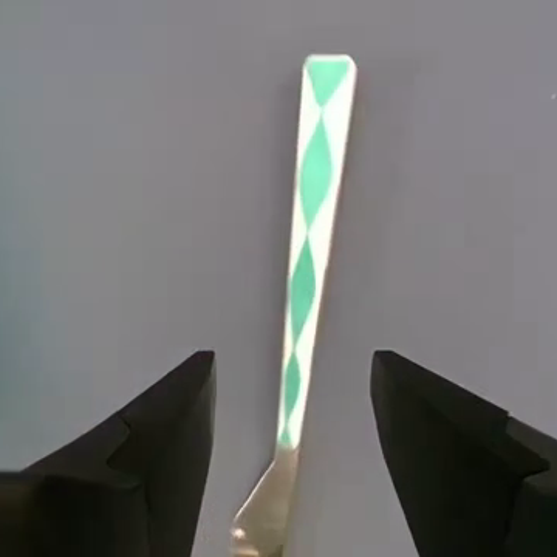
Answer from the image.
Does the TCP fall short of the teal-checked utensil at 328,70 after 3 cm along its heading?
Yes

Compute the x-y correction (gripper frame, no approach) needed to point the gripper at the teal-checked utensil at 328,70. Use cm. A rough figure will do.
Right by 1 cm and up by 6 cm

